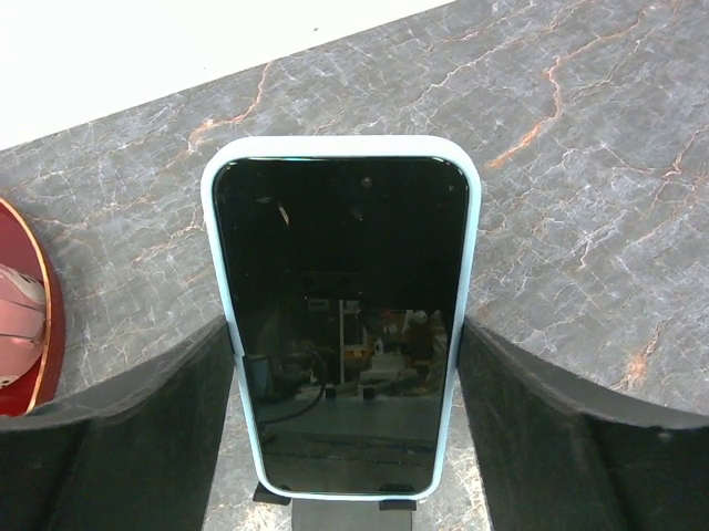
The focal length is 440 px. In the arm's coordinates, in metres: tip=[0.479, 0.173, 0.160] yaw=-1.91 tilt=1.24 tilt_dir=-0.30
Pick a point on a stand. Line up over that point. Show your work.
Stand: at (339, 511)
Spot straight below the gripper: (346, 326)
Gap right in the image ≈ -0.020 m
Gap up in the image ≈ -0.077 m
Image right, in the arm's axes = (cos(yaw), sin(yaw)) = (cos(-1.91), sin(-1.91)) = (-0.333, -0.943)
Image up, in the arm's axes = (-sin(yaw), cos(yaw)) = (0.943, -0.333)
Move = gap right × image right + gap up × image up = -0.020 × (-0.333, -0.943) + (-0.077) × (0.943, -0.333) = (-0.066, 0.045) m
Goal = tip + move = (0.479, 0.173) + (-0.066, 0.045) = (0.413, 0.218) m
Distance to move = √((-0.066)² + 0.045²) = 0.080 m
Lined up before the move (within 0.02 m)? 0.080 ≥ 0.02, so no
